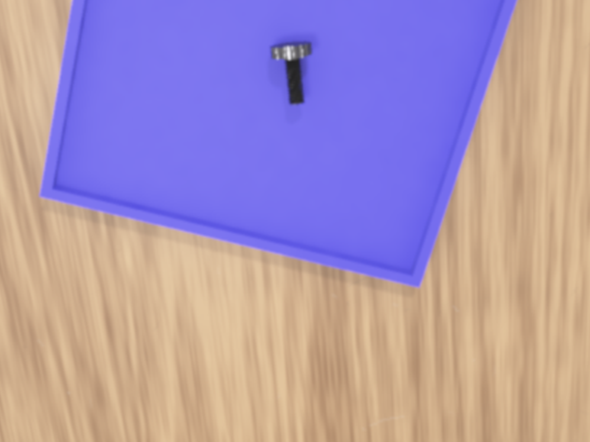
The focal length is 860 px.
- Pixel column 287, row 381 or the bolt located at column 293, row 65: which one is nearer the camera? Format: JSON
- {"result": "bolt located at column 293, row 65"}
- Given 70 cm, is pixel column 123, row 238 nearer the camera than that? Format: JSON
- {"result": true}
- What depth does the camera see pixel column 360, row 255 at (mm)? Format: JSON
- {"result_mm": 444}
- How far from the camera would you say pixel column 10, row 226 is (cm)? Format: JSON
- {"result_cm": 43.9}
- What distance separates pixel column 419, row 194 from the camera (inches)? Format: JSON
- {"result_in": 17.1}
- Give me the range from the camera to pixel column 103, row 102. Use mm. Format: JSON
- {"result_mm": 416}
